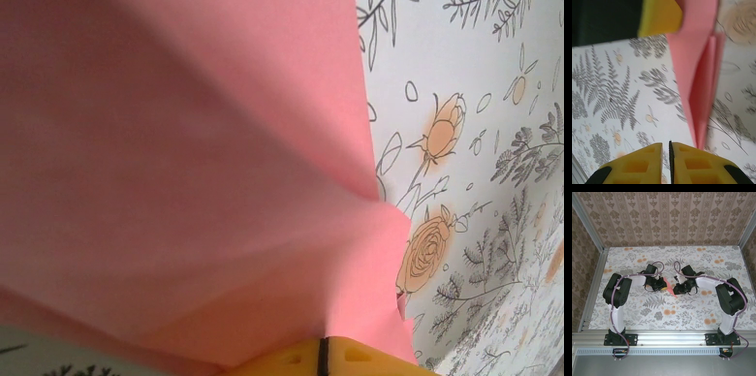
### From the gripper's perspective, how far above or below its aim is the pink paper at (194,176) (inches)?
2.1 in up.

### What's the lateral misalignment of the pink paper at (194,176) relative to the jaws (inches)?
0.8 in left.

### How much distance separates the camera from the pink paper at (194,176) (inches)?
About 2.2 in.

